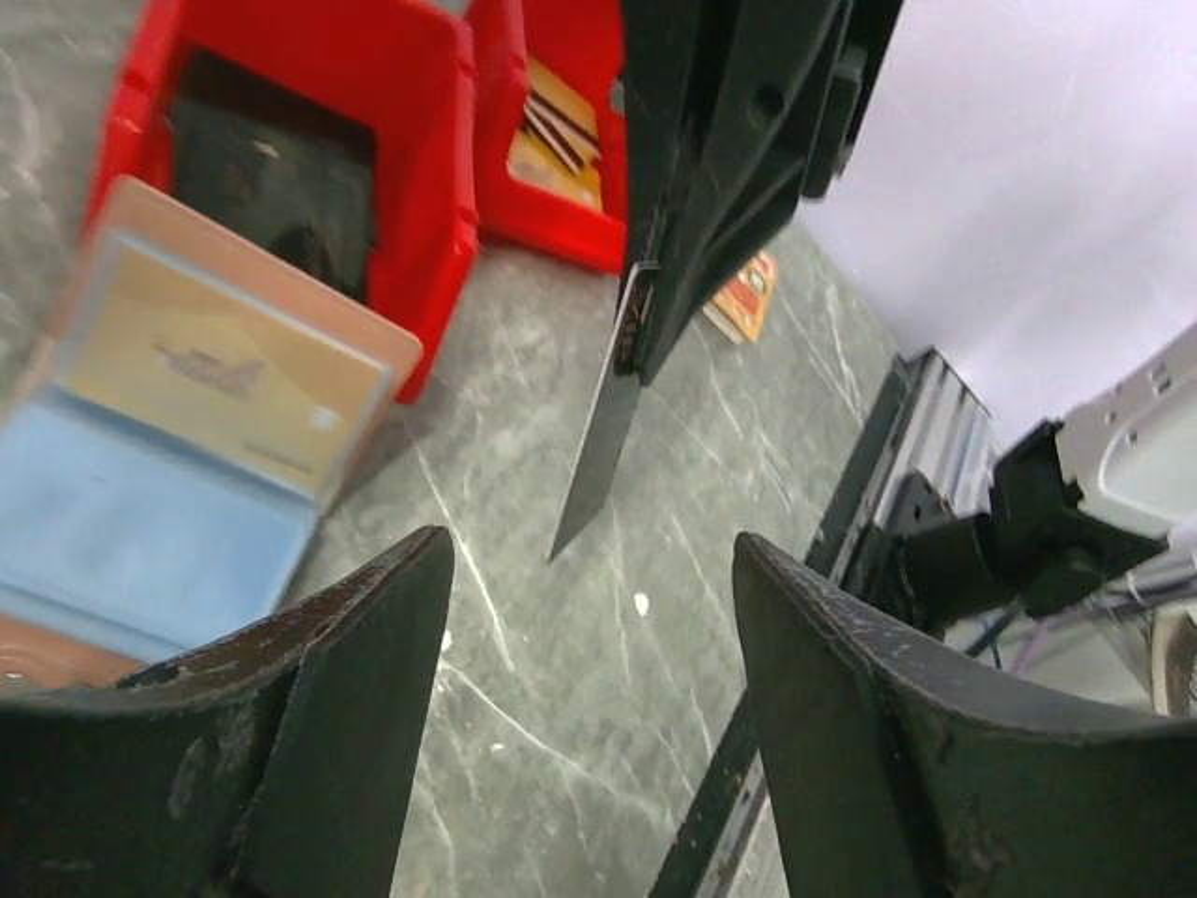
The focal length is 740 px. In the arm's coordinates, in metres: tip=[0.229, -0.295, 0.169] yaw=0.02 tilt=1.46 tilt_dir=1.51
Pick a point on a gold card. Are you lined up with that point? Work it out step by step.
Gold card: at (169, 347)
Spot straight below the gripper: (353, 703)
Error right in the image ≈ -0.093 m
Error up in the image ≈ 0.091 m
Image right, in the arm's axes = (cos(yaw), sin(yaw)) = (cos(0.02), sin(0.02)) = (1.000, 0.020)
Image up, in the arm's axes = (-sin(yaw), cos(yaw)) = (-0.020, 1.000)
Move = error right × image right + error up × image up = -0.093 × (1.000, 0.020) + 0.091 × (-0.020, 1.000) = (-0.095, 0.089) m
New position = tip + move = (0.229, -0.295) + (-0.095, 0.089) = (0.134, -0.206) m
Length of the move = √((-0.095)² + 0.089²) = 0.130 m
Lined up (within 0.02 m)? 0.130 ≥ 0.02, so no
